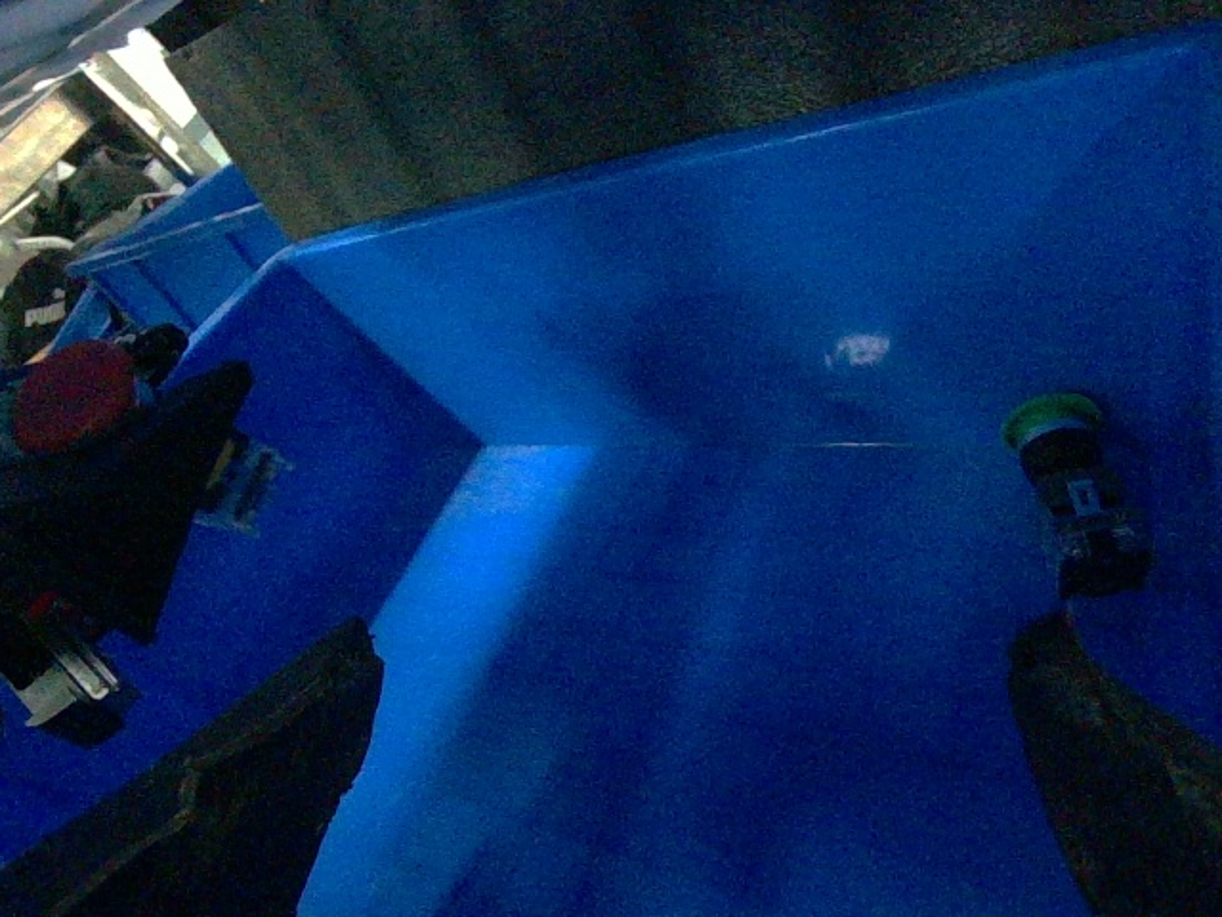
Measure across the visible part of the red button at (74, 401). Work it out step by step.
Physical size ≈ 2.9 cm
Endpoints: (51, 354), (91, 437)
Apparent size = √((91 − 51)² + (437 − 354)²) = 92 px
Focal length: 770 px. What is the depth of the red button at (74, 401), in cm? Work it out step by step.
Depth = focal length × physical size / apparent size = 770 × 2.9 / 92 = 24.3 cm
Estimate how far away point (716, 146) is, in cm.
29.0
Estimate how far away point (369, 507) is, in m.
0.50
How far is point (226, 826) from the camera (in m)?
0.07
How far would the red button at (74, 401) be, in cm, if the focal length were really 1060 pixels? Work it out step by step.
Depth = focal length × physical size / apparent size = 1060 × 2.9 / 92 = 33.4 cm
